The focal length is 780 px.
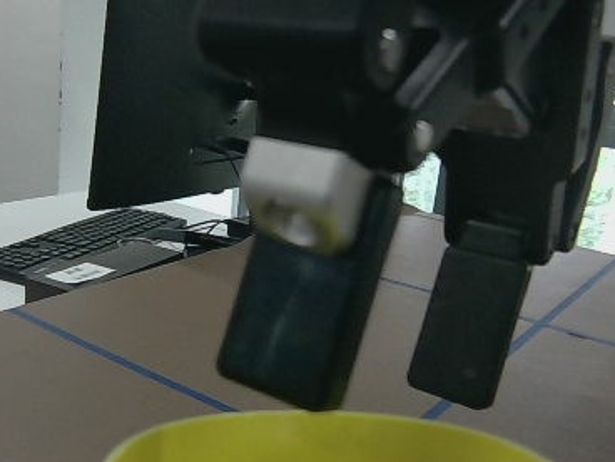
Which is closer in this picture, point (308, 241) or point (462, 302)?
point (308, 241)

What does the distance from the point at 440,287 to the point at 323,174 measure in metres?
0.095

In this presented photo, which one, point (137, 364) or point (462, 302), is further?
point (137, 364)

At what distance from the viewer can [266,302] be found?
129mm

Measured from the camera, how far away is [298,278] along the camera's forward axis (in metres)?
0.127

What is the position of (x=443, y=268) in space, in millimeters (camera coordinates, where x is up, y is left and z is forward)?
(-10, -35, 203)

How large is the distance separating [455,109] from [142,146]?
3.061ft

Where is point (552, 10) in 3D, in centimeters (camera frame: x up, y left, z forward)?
(4.2, -4.6, 15.1)

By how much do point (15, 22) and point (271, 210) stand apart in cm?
235.8

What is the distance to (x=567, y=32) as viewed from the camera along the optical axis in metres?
0.171

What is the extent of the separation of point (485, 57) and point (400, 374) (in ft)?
1.922

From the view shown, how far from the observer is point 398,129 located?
11.9cm

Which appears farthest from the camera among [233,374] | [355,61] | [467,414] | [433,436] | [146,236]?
[146,236]

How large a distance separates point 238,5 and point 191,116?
100.7cm

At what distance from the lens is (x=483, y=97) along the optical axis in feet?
0.516

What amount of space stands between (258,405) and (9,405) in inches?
7.42

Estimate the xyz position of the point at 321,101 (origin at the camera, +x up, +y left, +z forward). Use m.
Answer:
(0.019, -0.002, 0.113)

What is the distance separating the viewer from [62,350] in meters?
0.662

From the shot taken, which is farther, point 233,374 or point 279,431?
point 279,431

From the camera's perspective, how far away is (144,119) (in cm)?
101.8

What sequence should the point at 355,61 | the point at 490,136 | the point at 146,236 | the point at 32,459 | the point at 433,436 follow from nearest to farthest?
the point at 355,61
the point at 433,436
the point at 490,136
the point at 32,459
the point at 146,236

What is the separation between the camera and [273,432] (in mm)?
151

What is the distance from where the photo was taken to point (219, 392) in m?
0.622
